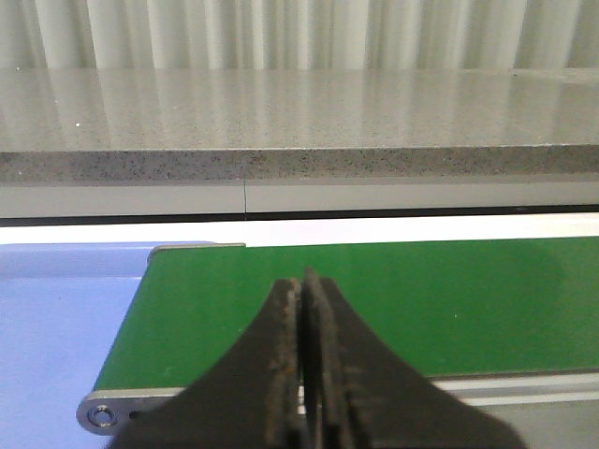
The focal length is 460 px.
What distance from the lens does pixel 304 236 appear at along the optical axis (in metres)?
0.55

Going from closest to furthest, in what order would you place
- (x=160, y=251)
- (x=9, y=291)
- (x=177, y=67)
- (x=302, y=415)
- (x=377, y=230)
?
(x=302, y=415) < (x=160, y=251) < (x=9, y=291) < (x=377, y=230) < (x=177, y=67)

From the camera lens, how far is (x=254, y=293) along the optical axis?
329 millimetres

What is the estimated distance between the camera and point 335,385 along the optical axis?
72mm

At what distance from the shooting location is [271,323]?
0.301 feet

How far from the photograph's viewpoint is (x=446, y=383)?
25.7cm

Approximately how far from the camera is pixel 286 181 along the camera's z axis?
1.844 ft

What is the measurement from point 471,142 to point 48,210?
52.7cm

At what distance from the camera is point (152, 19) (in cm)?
100.3

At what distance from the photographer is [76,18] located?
103.5 cm

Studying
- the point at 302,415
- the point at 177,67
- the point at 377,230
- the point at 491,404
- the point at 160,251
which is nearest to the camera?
the point at 302,415

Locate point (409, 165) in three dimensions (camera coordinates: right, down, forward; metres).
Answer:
(0.132, -0.047, 0.557)

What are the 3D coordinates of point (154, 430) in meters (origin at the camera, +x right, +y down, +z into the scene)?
(-0.017, 0.027, 0.055)

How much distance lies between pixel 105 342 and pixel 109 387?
136mm

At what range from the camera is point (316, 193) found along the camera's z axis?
58.2 cm

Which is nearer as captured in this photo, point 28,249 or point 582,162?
point 28,249

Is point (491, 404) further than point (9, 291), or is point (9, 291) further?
point (9, 291)

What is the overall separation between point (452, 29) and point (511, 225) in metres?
0.61

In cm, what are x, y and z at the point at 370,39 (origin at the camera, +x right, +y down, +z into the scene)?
(15.6, -36.6, 103.0)

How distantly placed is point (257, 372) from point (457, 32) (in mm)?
1076

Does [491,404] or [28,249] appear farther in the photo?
[28,249]

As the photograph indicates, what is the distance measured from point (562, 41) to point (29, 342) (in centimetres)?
115.4

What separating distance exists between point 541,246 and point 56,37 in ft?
3.52
